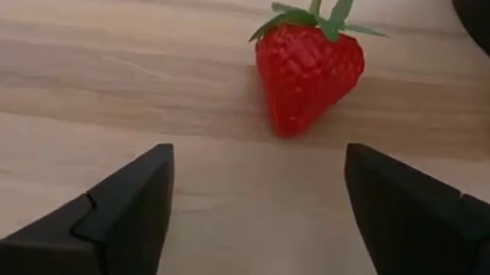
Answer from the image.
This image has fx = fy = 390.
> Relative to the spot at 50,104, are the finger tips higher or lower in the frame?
lower
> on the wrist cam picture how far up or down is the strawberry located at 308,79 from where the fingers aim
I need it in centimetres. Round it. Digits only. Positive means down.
-2
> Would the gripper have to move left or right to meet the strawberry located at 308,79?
right
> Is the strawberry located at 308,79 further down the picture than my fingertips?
no
